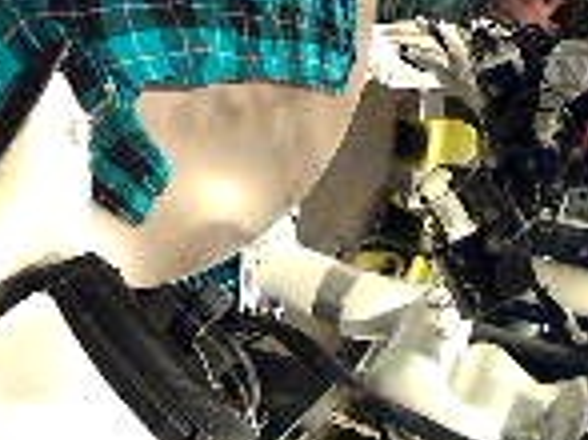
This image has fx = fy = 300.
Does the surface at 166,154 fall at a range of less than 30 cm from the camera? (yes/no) Yes
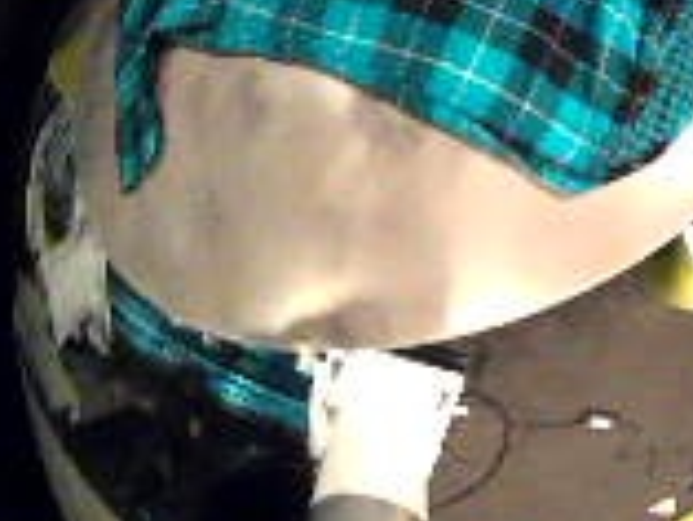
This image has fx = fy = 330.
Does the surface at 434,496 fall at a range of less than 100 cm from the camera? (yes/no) No
